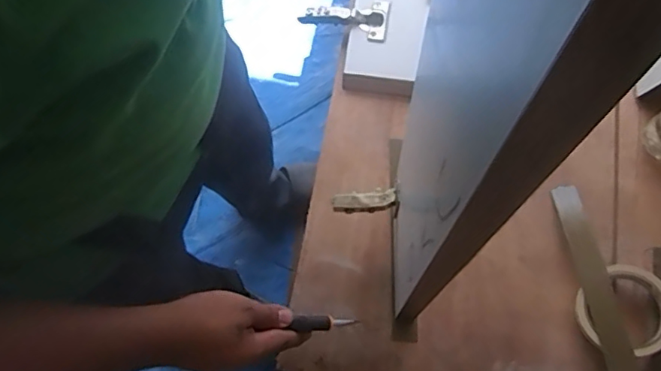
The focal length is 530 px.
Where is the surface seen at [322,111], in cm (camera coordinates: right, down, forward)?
(-1.9, -18.9, 137.0)

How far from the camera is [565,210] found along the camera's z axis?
62.2 centimetres

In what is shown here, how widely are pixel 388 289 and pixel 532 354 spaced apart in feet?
0.561

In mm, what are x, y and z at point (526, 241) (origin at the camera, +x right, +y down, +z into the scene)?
(230, 65, 616)

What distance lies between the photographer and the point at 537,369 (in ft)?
1.869

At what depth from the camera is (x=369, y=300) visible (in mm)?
603

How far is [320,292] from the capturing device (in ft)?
1.992

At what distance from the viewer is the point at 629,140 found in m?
0.654

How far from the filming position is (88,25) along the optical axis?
0.253 metres

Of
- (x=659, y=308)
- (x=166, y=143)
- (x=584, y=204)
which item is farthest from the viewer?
(x=584, y=204)

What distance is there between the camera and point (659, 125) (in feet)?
2.008

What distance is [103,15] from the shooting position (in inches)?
10.12

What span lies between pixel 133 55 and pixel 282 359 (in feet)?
1.344

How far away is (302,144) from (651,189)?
83.4 cm

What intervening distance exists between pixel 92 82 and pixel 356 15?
50.4 centimetres

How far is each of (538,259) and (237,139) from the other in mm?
634

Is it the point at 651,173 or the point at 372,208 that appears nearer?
the point at 372,208

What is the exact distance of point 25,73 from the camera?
236 mm

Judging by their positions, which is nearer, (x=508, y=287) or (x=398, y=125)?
(x=508, y=287)

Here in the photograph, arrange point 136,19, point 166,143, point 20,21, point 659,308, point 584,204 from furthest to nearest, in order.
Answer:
point 584,204
point 659,308
point 166,143
point 136,19
point 20,21

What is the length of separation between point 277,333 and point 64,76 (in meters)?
0.340

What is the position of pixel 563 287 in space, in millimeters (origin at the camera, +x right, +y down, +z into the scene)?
(260, 114, 586)

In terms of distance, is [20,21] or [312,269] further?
[312,269]
